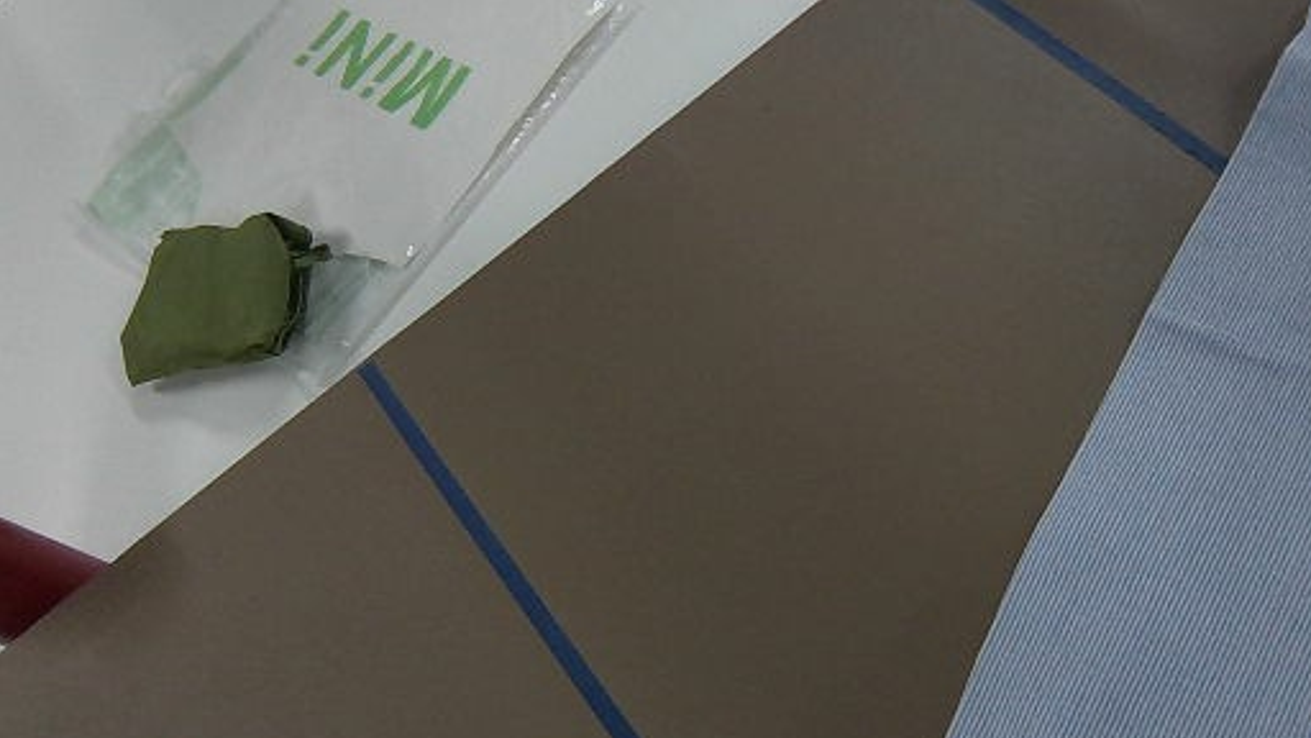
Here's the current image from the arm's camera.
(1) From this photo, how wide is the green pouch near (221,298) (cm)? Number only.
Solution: 12.0
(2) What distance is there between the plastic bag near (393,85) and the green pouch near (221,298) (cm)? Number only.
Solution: 21.3
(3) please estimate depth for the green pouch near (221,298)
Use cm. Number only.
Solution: 79.0
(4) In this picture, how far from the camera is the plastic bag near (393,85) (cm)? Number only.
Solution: 89.4
